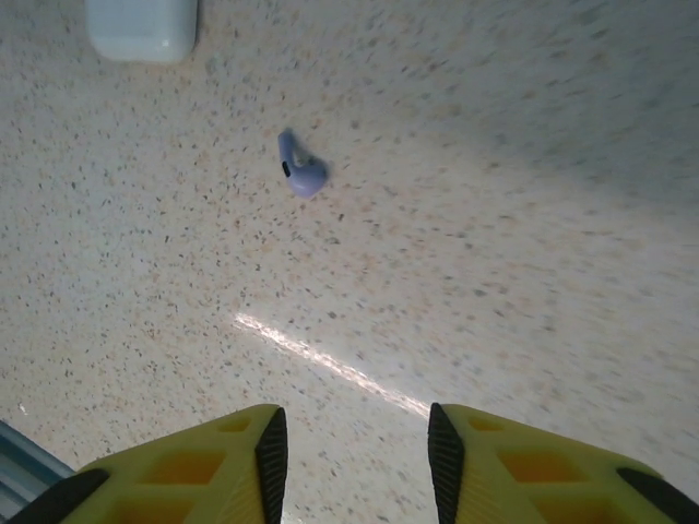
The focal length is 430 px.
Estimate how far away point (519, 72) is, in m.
0.169
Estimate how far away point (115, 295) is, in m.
0.256
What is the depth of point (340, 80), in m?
0.192
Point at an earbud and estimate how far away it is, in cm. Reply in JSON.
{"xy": [307, 179], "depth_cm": 19.3}
